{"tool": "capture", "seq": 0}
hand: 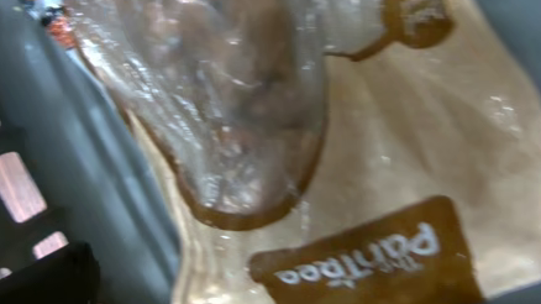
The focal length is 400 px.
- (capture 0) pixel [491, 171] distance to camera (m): 0.115
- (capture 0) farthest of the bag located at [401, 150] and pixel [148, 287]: pixel [148, 287]
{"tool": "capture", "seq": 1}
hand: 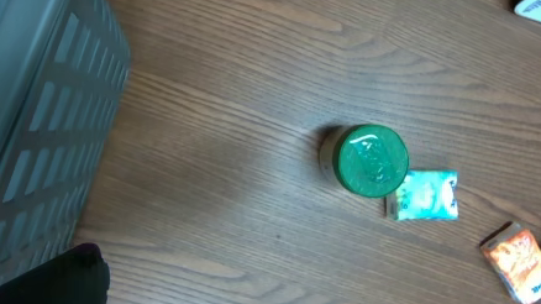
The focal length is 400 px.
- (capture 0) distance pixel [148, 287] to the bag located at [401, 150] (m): 0.131
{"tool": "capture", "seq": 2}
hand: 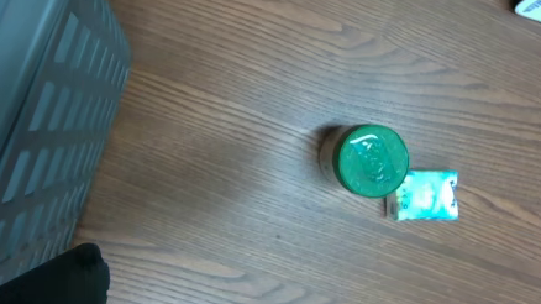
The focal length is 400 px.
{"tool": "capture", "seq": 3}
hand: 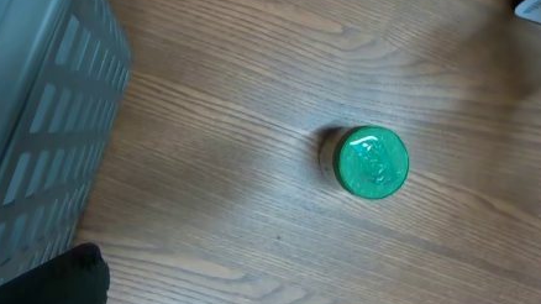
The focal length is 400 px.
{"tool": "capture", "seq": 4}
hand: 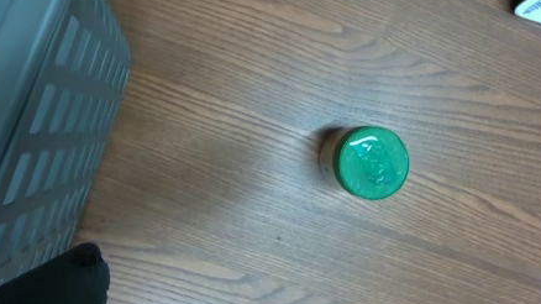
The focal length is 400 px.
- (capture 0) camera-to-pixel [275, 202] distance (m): 0.130
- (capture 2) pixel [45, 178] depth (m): 0.249
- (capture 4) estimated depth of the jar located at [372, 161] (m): 0.348
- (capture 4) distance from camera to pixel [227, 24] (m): 0.420
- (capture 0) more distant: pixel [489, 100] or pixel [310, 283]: pixel [310, 283]
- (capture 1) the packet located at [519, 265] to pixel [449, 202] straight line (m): 0.111
